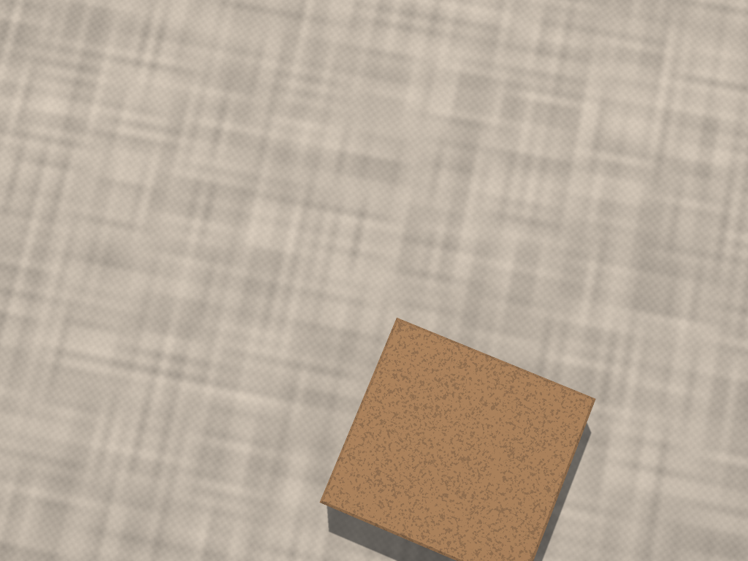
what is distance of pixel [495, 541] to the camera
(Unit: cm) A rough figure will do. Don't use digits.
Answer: thirty-four centimetres
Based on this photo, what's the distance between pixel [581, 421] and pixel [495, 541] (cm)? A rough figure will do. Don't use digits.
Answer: four centimetres
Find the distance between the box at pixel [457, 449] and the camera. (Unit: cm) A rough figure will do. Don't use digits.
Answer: thirty-five centimetres
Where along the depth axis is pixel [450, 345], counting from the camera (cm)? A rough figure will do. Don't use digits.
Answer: thirty-five centimetres
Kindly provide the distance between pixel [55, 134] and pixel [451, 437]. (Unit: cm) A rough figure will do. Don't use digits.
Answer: seventeen centimetres
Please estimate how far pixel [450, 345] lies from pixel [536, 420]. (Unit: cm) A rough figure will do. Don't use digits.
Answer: three centimetres
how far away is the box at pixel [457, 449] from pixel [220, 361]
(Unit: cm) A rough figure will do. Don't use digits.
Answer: nine centimetres
